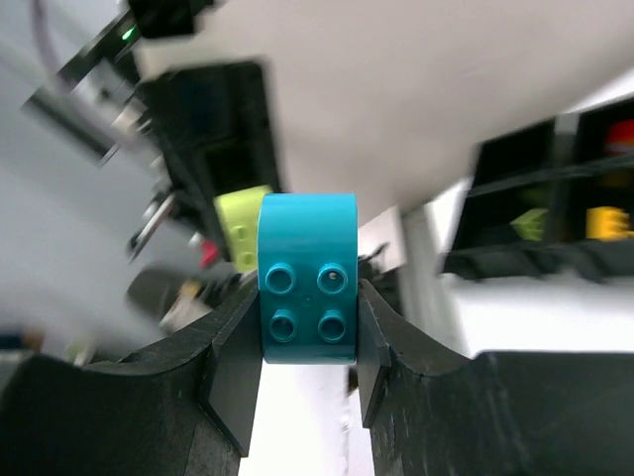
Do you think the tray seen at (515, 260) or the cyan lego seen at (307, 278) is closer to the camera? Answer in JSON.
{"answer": "cyan lego"}

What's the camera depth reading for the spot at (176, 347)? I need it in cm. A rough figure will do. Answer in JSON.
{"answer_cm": 8}

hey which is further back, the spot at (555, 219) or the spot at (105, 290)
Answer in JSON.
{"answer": "spot at (105, 290)"}

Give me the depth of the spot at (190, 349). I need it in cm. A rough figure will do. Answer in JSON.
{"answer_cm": 8}

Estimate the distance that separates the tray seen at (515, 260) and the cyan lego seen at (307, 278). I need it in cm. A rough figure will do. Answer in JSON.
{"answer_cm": 45}

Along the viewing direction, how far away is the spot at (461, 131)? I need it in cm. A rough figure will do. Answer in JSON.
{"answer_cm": 78}

